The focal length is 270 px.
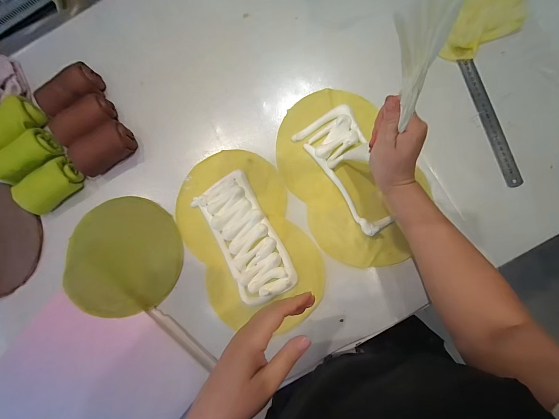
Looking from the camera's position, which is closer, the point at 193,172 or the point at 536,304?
the point at 193,172

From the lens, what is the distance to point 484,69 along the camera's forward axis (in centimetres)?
47.5

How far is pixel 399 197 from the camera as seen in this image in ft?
1.16

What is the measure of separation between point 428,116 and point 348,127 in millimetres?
144

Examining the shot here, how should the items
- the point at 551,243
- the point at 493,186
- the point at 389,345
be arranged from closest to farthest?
the point at 389,345, the point at 493,186, the point at 551,243

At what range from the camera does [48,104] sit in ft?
1.56

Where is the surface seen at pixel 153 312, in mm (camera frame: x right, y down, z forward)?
(-219, 178, 476)

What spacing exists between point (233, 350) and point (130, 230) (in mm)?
315

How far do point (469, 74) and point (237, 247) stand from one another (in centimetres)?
50.1

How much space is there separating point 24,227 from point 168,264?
0.34m

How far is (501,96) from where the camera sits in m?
0.47

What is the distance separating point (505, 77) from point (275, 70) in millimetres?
412

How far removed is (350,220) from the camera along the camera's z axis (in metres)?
0.47

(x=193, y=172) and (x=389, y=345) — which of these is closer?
(x=389, y=345)

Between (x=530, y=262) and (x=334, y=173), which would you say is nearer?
(x=334, y=173)

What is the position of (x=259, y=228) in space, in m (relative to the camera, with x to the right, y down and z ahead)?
(-0.035, 0.033, 0.471)

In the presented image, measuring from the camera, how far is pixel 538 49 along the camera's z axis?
465mm

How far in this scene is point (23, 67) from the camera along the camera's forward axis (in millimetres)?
559

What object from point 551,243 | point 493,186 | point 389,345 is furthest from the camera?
point 551,243

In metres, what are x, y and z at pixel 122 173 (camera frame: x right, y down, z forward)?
(-0.293, -0.068, 0.514)

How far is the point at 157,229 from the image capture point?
1.609 ft

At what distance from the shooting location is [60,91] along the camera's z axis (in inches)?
18.67

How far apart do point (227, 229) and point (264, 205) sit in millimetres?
77
